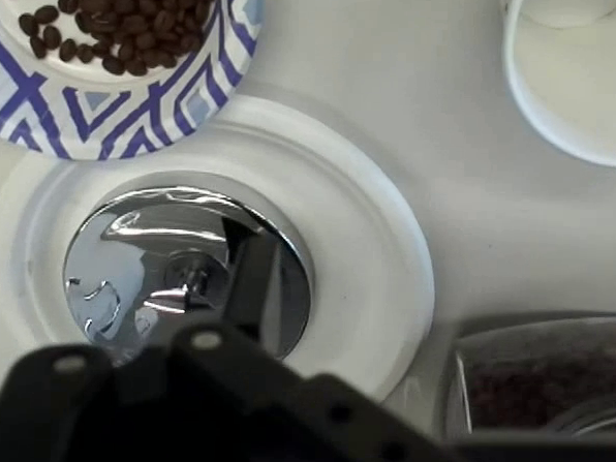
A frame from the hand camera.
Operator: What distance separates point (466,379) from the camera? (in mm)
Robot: 339 mm
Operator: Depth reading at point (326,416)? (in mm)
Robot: 91 mm
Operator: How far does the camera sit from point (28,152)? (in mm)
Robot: 350 mm
